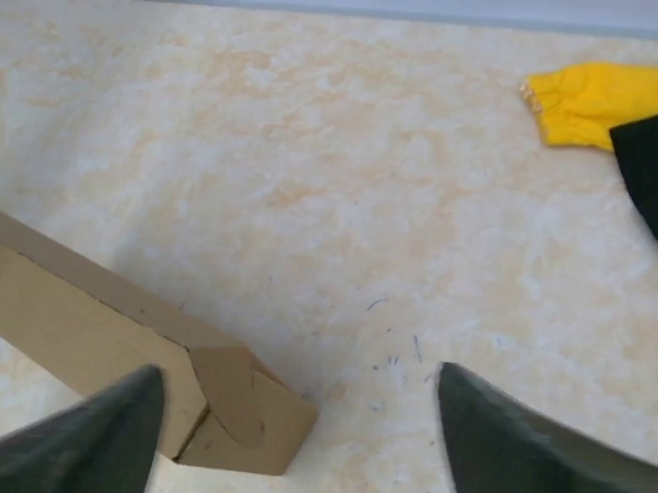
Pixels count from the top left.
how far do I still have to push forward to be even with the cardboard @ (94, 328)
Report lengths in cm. 10.2 centimeters forward.
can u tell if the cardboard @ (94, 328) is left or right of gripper My answer: left.
